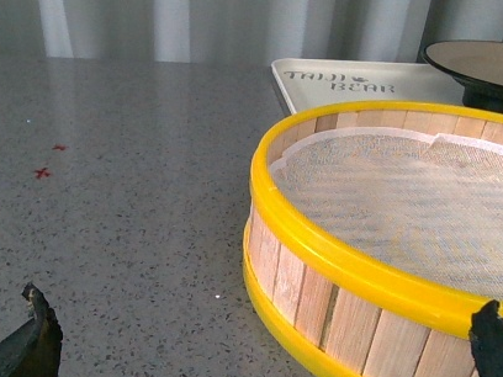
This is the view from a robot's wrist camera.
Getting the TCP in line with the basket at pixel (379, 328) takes 52 mm to the right and 56 mm down.
